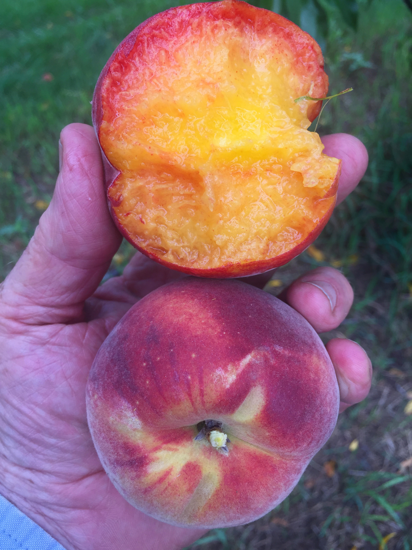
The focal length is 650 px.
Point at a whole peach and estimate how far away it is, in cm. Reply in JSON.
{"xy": [210, 402], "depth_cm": 20.2}
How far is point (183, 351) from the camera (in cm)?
20.5
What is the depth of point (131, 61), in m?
0.23
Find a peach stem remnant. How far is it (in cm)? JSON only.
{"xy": [212, 434], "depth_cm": 20.8}
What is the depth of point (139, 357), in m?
0.21
